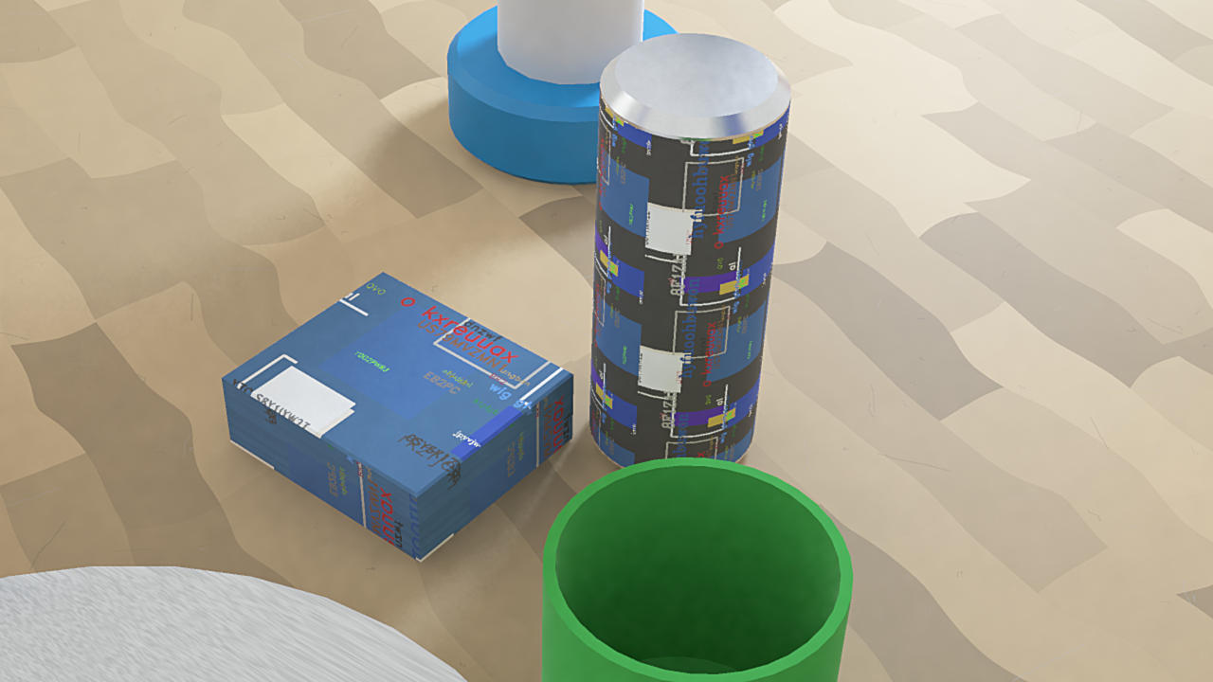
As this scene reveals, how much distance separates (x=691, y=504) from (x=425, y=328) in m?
0.14

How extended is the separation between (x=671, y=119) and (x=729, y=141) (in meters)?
0.02

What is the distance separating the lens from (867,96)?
0.74 metres

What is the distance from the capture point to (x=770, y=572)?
0.46 m

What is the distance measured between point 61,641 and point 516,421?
145mm

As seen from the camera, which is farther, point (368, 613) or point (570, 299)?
point (570, 299)

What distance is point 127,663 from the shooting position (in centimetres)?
47.5

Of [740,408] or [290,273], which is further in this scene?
[290,273]

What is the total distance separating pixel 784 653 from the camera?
472mm

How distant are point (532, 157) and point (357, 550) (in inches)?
7.87

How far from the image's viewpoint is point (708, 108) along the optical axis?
0.47m

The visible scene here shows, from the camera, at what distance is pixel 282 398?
0.54 metres

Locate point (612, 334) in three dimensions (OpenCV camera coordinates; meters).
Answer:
(0.002, -0.002, 0.524)

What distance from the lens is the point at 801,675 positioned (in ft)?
1.32

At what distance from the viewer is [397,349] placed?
0.56 metres

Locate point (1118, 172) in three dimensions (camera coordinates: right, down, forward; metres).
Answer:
(0.202, -0.066, 0.698)

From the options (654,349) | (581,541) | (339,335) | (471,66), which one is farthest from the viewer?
(471,66)

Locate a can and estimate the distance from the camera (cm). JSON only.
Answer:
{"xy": [683, 245], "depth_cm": 49.2}
